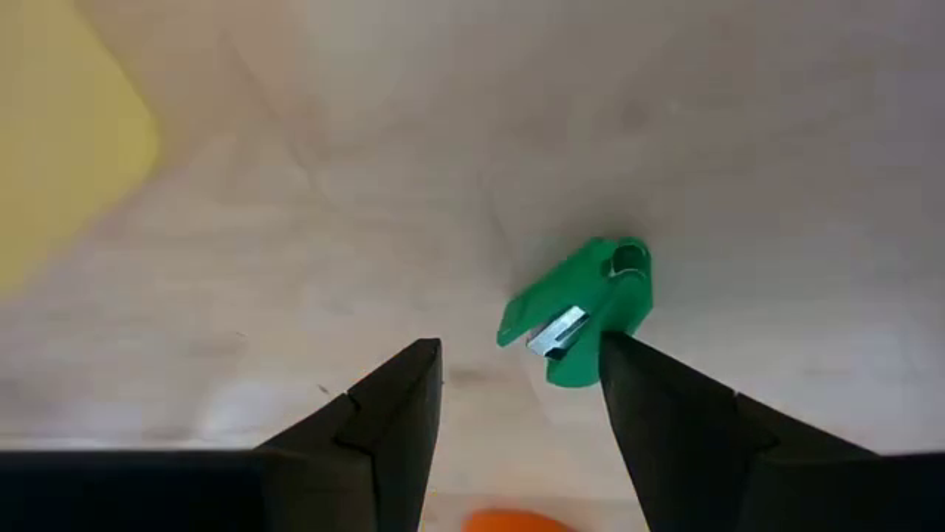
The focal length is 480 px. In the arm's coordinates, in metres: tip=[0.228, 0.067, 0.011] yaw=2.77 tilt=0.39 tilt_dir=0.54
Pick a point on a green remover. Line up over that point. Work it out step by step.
Green remover: pixel (582, 312)
Spot straight below the gripper: (527, 324)
Offset right in the image: about 0.011 m
Offset up in the image: about 0.007 m
Image right, in the arm's axes = (cos(yaw), sin(yaw)) = (cos(2.77), sin(2.77)) = (-0.932, 0.363)
Image up, in the arm's axes = (-sin(yaw), cos(yaw)) = (-0.363, -0.932)
Move = offset right * image right + offset up * image up = 0.011 * (-0.932, 0.363) + 0.007 * (-0.363, -0.932) = (-0.013, -0.003) m
Target = tip + move = (0.228, 0.067) + (-0.013, -0.003) = (0.215, 0.064) m
Length of the move = sqrt((-0.013)^2 + (-0.003)^2) = 0.013 m
Lined up already (within 0.02 m)? 0.013 < 0.02, so yes
